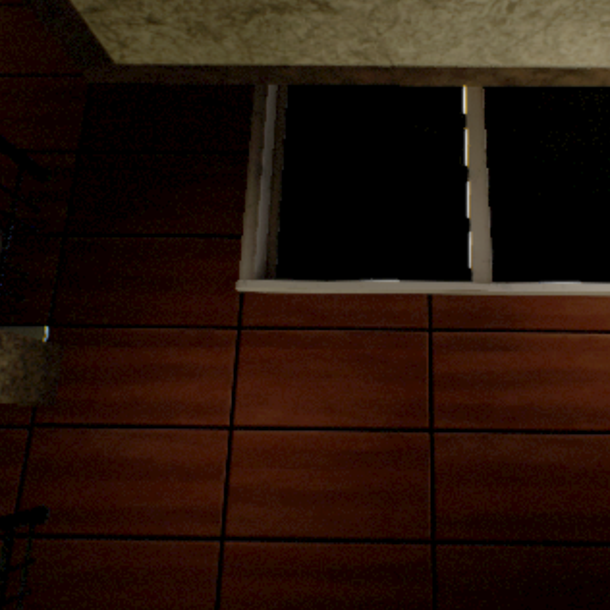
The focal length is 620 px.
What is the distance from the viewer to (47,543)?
326 centimetres

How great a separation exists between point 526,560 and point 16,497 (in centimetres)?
247

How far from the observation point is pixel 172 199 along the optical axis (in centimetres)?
353

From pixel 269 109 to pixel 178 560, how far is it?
7.94 ft

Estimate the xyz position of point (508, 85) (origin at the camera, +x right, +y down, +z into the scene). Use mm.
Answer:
(1210, -1301, 3417)

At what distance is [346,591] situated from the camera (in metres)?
3.06

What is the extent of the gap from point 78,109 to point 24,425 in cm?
178

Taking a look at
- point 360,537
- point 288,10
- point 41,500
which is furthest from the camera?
point 41,500

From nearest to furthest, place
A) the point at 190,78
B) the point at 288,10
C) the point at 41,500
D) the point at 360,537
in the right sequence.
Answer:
1. the point at 288,10
2. the point at 360,537
3. the point at 41,500
4. the point at 190,78

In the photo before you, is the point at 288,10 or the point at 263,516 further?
the point at 263,516

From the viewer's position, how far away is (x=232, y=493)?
3.20 meters

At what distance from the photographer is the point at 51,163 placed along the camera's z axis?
3.65 m

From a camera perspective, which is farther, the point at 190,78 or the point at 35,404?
the point at 190,78

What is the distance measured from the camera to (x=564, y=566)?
9.71ft

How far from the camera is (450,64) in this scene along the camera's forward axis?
324 cm

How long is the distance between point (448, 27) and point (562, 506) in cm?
242

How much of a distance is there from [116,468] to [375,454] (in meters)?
1.27

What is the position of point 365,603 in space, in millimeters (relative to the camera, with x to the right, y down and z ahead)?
(302, 1352, 3041)

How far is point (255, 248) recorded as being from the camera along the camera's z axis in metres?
3.40

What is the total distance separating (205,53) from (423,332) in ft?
6.31

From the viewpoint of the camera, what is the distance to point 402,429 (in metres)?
3.16

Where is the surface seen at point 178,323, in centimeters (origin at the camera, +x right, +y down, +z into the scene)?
(-65, 7, 339)

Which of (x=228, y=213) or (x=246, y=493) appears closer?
(x=246, y=493)
